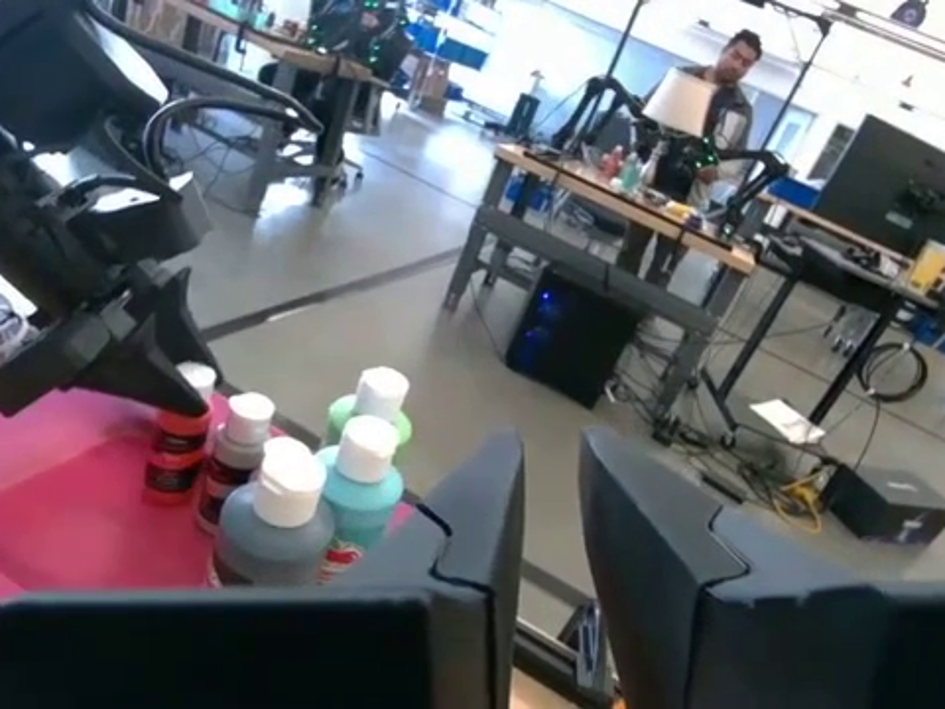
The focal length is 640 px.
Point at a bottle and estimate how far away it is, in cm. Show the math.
Position in the image: (276, 528)
Edges: (221, 512), (331, 512)
Size in the image = 331 - 221 = 110 px
Real size ≈ 4.7 cm
Depth = focal length * real size / size in the image = 640 * 4.7 / 110 = 27.3 cm
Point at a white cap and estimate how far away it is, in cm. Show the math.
Position in the image: (294, 473)
Edges: (280, 527), (299, 444)
Size in the image = sqrt((299 - 280)^2 + (527 - 444)^2) = 85 px
Real size ≈ 3.6 cm
Depth = focal length * real size / size in the image = 640 * 3.6 / 85 = 27.1 cm
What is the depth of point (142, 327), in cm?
35.7
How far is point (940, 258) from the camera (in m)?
2.528
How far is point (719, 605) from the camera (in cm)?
5.9
